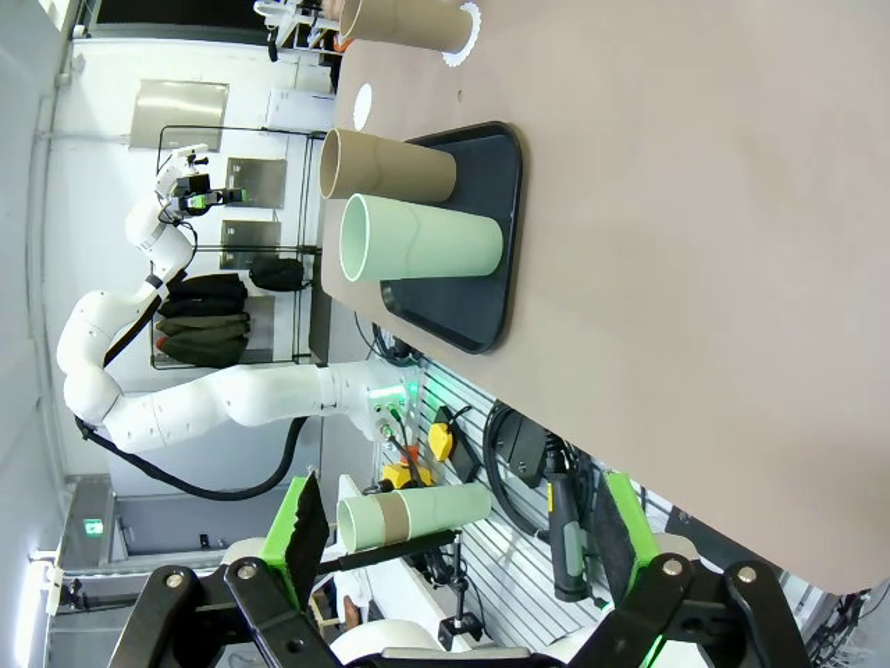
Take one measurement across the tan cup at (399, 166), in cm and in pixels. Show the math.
Actual span ≈ 16.8 cm
Edges: (321, 162), (455, 170)
Apparent span = √((455 - 321)² + (170 - 162)²) = 134 px
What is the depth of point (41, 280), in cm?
315.8
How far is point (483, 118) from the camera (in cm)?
55.5
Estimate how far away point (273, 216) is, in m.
4.136
